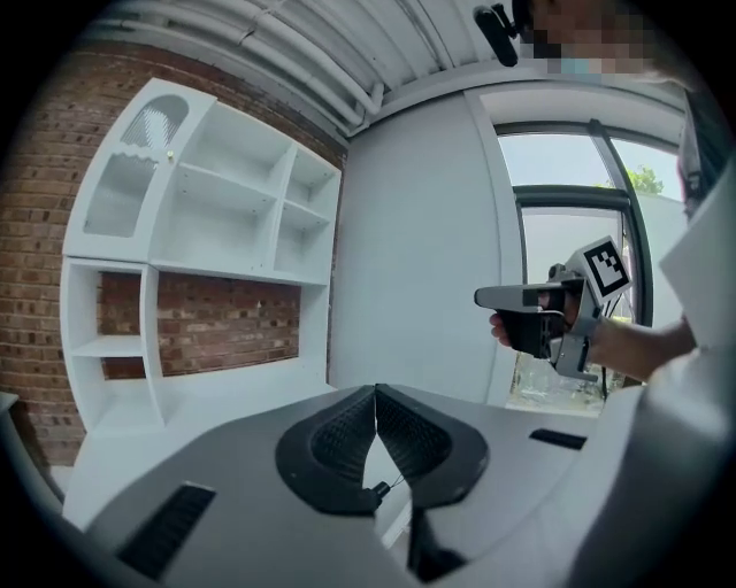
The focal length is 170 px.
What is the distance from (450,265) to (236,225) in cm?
99.9

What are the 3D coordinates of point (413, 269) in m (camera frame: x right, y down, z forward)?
(0.238, -0.144, 0.889)

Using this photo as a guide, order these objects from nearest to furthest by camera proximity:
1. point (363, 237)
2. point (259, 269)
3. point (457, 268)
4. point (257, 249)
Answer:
point (259, 269) → point (257, 249) → point (457, 268) → point (363, 237)

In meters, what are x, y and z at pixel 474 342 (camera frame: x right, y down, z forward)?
(0.476, 0.208, 0.696)

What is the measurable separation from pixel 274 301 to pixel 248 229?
0.393 metres

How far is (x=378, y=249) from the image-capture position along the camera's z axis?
1.018m

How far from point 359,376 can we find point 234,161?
135.0cm

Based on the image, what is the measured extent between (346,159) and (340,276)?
3.376 feet

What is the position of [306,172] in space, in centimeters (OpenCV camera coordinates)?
(-32.4, -65.4, 77.3)

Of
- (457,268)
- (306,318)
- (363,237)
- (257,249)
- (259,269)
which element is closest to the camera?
(259,269)

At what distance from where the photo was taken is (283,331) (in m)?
0.923

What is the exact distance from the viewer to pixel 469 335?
71.2cm

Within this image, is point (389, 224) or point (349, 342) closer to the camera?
point (389, 224)

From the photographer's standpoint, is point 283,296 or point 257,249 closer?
point 257,249

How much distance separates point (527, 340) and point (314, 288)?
0.834m

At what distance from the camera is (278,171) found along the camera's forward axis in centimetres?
60.7

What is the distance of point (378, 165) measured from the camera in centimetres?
105.0

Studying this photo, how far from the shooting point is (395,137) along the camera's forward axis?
3.217 ft

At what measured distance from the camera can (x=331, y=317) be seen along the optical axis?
1.213 metres

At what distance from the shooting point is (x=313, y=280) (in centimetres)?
72.4

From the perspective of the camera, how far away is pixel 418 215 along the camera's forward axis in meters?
0.882

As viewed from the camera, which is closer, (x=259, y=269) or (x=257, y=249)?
(x=259, y=269)

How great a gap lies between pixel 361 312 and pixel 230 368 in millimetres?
776
